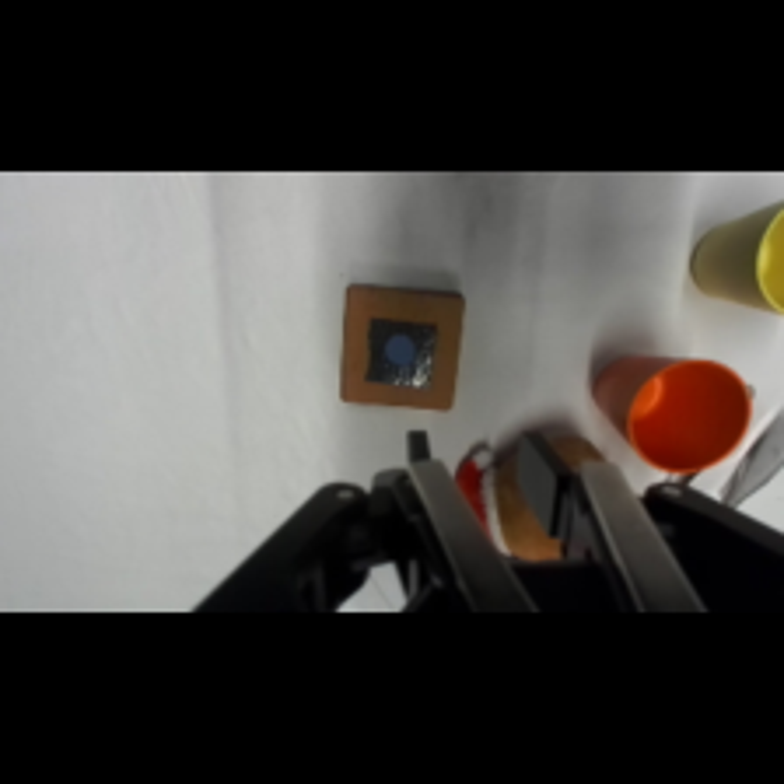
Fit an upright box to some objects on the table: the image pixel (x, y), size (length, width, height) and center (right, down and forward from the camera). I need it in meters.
orange cup: [684, 418]; [0.080, 0.079, 0.077]; [0.198, 0.011, 0.320] m

